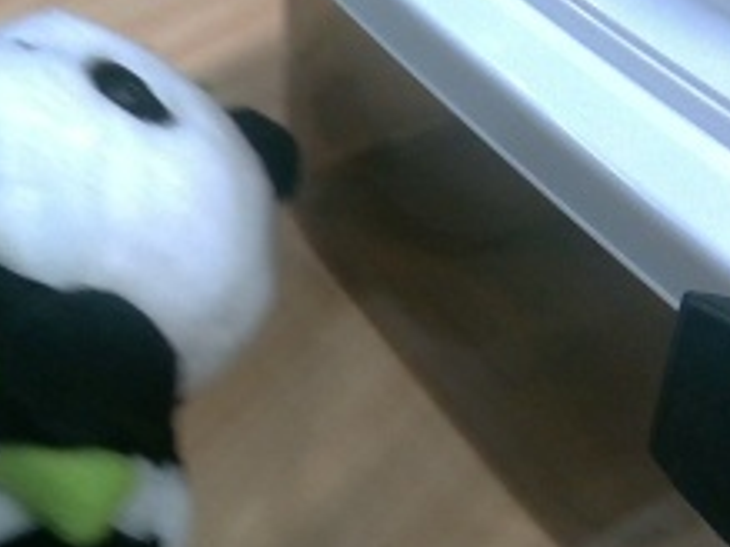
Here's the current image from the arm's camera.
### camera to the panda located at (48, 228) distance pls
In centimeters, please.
15.2cm

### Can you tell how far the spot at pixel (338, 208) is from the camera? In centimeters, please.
29.6cm

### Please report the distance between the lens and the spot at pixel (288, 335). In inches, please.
10.1in

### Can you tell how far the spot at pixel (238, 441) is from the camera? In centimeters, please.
22.8cm

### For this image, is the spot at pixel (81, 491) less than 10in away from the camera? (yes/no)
Yes

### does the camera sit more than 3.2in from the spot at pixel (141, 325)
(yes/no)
Yes

